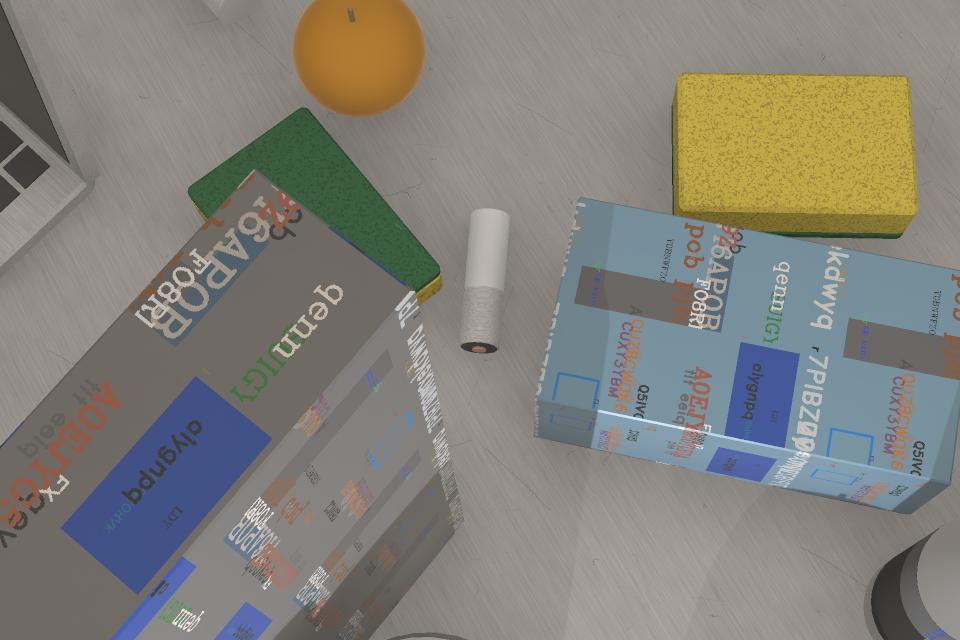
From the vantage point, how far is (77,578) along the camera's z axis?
0.34 metres

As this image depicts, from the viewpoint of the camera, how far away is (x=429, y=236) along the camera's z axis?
69.8cm

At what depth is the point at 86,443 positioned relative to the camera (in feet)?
1.14

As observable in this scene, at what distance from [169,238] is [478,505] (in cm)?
19.5

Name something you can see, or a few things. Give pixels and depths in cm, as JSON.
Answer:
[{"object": "battery", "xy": [484, 281], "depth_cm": 67.1}, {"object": "box", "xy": [754, 357], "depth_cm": 60.5}]

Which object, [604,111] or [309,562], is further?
[604,111]

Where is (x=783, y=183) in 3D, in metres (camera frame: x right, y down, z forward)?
(0.137, -0.061, 0.665)

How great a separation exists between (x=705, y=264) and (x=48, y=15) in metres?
0.36

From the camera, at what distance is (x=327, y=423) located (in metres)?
0.37

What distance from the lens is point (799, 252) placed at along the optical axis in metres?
0.62

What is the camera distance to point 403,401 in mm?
418

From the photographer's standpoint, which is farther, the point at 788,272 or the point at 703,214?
the point at 703,214

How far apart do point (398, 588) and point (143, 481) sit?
28.9 centimetres

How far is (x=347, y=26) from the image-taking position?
2.193 feet

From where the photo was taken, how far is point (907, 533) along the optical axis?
0.65 meters

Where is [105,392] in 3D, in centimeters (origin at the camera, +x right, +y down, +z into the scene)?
(-8.9, 1.7, 35.1)

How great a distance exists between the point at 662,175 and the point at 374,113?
0.458 feet

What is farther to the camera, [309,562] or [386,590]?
[386,590]
